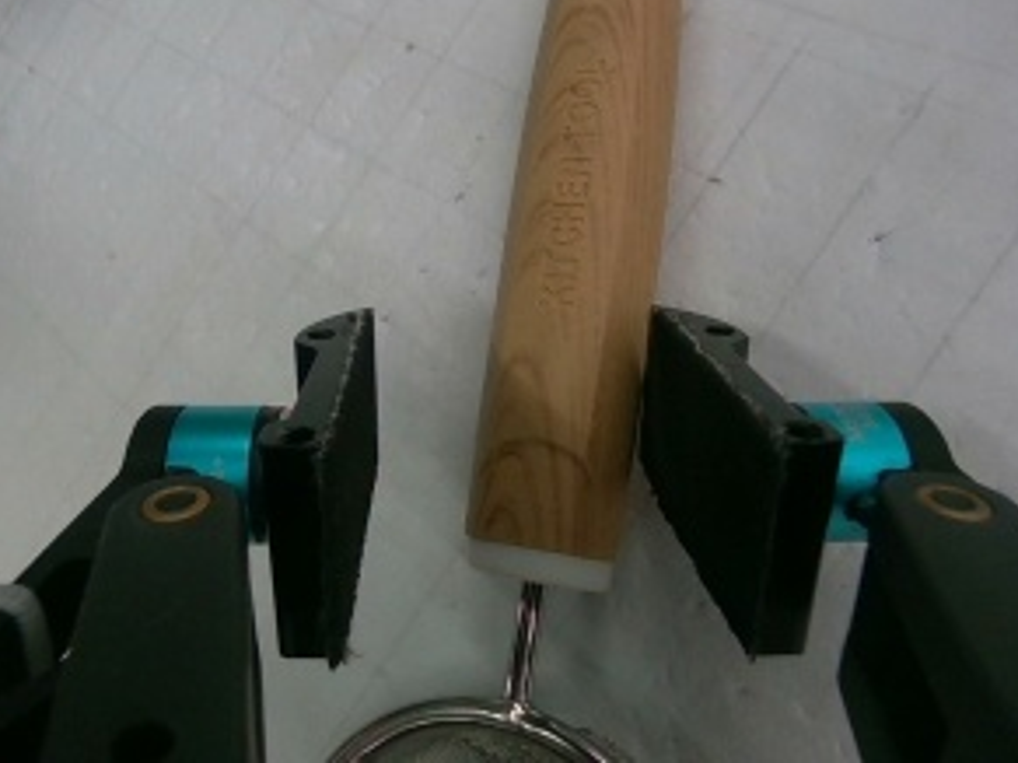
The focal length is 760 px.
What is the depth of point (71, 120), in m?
0.193
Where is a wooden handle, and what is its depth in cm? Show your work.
Pixel: (564, 369)
Edge pixels: (507, 240), (656, 260)
Apparent size = √((656 - 507)² + (260 - 240)²) = 150 px
Physical size ≈ 2.2 cm
Depth = focal length · physical size / apparent size = 760 · 2.2 / 150 = 11.1 cm
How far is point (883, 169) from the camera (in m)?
0.108
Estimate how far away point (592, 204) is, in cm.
10.7
